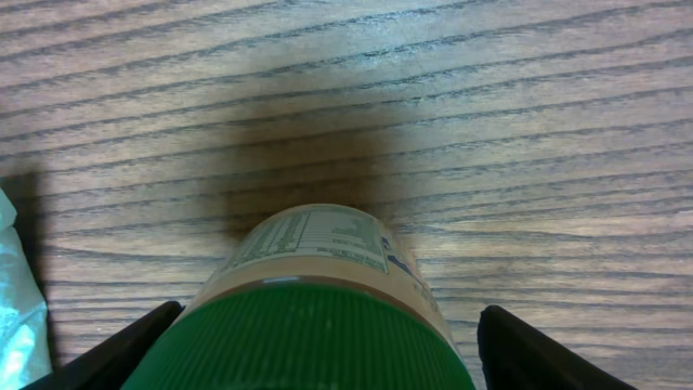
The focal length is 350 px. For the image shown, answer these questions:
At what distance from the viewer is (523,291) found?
12.7 cm

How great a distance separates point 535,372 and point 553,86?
0.287ft

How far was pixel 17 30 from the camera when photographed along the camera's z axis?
0.109 metres

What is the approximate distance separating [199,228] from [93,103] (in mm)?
53

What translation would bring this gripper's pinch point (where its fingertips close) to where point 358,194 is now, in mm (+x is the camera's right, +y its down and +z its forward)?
(5, -35, 25)

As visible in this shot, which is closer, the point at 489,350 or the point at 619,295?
the point at 489,350

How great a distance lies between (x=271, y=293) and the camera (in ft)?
0.207

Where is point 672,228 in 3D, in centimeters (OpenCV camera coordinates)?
(11.5, 1.2, 12.2)

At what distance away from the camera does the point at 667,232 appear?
0.401 feet

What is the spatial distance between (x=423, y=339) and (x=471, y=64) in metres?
0.087

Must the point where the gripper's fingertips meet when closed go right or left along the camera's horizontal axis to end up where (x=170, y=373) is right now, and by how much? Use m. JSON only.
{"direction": "left", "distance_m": 0.026}

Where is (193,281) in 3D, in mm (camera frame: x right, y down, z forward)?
(-54, 32, 126)

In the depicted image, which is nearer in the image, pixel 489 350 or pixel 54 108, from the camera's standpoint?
pixel 489 350

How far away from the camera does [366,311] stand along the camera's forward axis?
0.062m

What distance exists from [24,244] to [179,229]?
0.056 m

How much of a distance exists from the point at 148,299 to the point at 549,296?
0.481ft

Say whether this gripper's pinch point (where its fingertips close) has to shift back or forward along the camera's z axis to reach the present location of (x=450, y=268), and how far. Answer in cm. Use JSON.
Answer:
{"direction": "forward", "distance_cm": 3.0}

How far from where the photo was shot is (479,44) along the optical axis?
0.110m

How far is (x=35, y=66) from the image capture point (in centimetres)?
11.1

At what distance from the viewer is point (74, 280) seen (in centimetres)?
12.6

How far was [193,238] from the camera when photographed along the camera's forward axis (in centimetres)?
12.3

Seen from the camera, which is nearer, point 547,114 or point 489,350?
point 489,350

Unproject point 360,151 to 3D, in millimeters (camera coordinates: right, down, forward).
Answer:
(6, -14, 117)

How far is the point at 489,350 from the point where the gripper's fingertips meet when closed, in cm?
3.8

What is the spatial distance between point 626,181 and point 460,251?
61 millimetres
